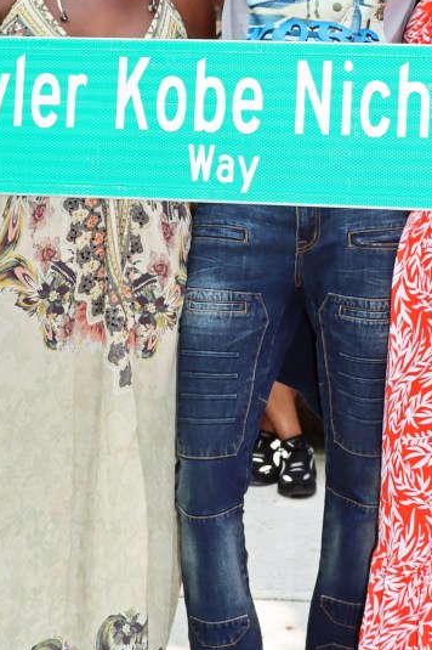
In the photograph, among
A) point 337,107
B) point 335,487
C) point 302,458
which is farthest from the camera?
point 302,458

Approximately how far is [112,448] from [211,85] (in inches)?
28.2

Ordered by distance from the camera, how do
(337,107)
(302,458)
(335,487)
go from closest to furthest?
(337,107), (335,487), (302,458)

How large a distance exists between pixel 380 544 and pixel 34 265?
86cm

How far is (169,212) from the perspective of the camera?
273 cm

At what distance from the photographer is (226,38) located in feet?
9.47

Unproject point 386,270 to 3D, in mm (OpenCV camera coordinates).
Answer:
(332, -106, 2738)

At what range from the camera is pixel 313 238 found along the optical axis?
276 centimetres

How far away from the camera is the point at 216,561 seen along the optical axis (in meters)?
2.87

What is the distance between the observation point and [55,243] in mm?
2658

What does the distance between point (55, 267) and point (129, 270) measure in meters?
0.14

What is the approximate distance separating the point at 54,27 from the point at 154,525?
3.22 feet

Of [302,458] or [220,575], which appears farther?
[302,458]

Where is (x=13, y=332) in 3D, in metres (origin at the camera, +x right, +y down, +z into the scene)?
(-0.38, 0.01, 2.66)

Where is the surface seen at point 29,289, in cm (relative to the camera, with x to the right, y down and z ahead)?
(-35, -7, 266)

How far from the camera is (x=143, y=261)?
2.69 m

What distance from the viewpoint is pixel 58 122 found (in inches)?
99.6

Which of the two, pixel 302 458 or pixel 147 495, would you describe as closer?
pixel 147 495

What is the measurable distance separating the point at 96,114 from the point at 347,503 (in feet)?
3.17

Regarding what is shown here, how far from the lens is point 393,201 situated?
2.44 meters

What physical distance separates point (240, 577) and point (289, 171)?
90 cm

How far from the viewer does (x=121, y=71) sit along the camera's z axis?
2.51 metres
